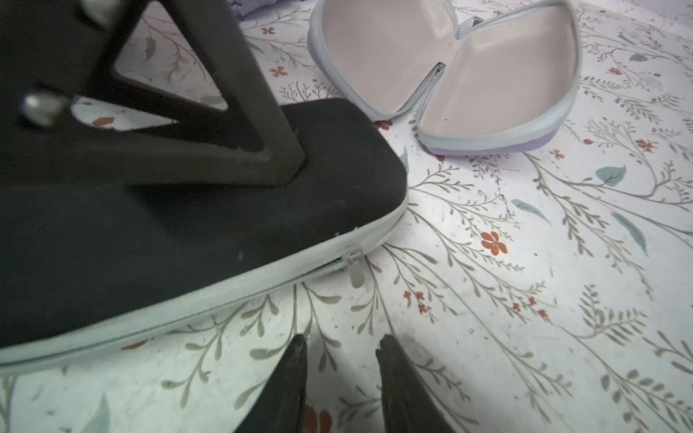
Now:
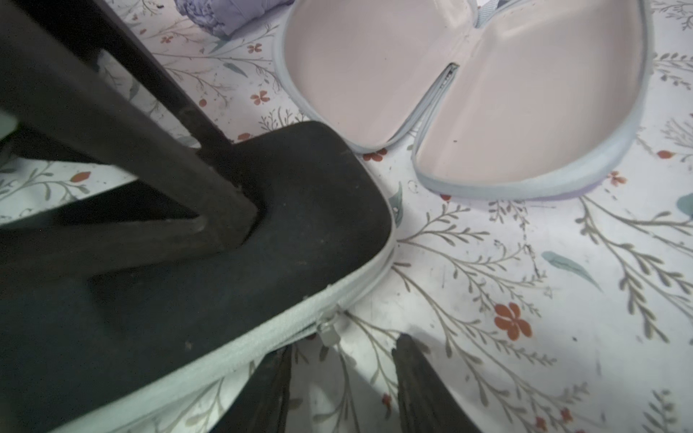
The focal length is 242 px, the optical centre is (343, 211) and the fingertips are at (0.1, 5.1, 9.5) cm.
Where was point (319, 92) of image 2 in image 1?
[344, 65]
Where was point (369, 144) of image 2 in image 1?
[384, 110]
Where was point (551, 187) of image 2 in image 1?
[522, 135]
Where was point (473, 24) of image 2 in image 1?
[454, 36]
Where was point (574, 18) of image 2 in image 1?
[528, 40]
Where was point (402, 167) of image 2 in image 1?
[405, 135]
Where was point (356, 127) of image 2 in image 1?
[374, 95]
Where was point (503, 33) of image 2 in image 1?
[477, 45]
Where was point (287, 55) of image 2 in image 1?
[324, 31]
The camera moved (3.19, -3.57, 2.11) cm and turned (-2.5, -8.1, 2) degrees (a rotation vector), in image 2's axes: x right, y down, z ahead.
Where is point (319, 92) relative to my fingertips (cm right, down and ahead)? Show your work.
In image 1: (344, 65)
Lens distortion: small
Corrected for the turn = (344, 65) rotated by (2.5, 8.1, -2) degrees = (373, 48)
Shift in x = 373 - 319 = 54 px
Pixels from centre = 373 - 343 = 30 px
Depth = (focal length * move right - pixels from centre * move ahead) / shift = (242 * 3.19 - 30 * 2.11) / 54 = (771.98 - 63.3) / 54 = 708.68 / 54 = 13.1 cm
Right of the camera ~ -1.3 cm
Down from the camera ~ -6.0 cm
From the fingertips = (right, down, depth) - fingertips = (-1.3, -6.0, 13.1) - (0.1, 5.1, 9.5) = (-1.4, -11.1, 3.6) cm
Is that point where the fingertips would close? no
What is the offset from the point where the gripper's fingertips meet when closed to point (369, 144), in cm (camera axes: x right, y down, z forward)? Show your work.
In image 1: (384, 110)
Lens distortion: small, but non-square pixels can throw off triangulation
Depth ~ 14.6 cm
Right of the camera ~ 1.6 cm
Down from the camera ~ -3.8 cm
From the fingertips = (right, down, depth) - fingertips = (1.6, -3.8, 14.6) - (0.1, 5.1, 9.5) = (1.5, -8.9, 5.1) cm
Is that point where the fingertips would close? no
